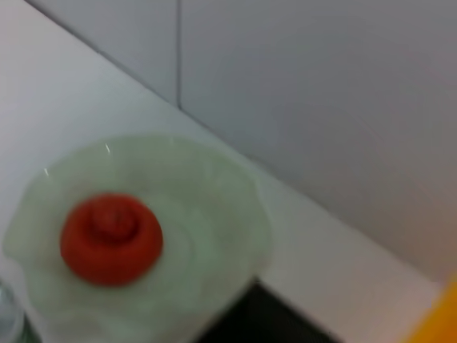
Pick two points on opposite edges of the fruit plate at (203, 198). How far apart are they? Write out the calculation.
Actual size ≈ 21.6 cm
Edges: (44, 317), (226, 157)
Size in the image = √((226 − 44)² + (317 − 157)²) = 242 px
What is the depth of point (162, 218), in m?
0.472
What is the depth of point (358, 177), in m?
0.424
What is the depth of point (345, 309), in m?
0.421
